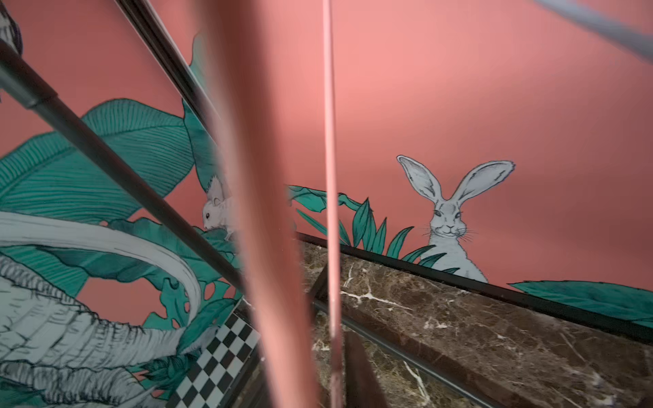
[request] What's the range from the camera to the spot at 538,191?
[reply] 331 millimeters
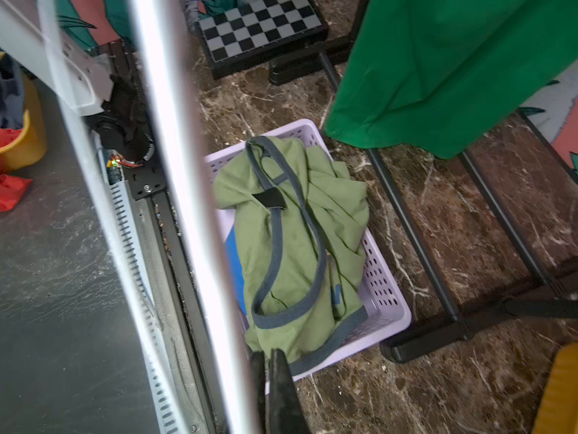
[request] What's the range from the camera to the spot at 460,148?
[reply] 476 millimeters
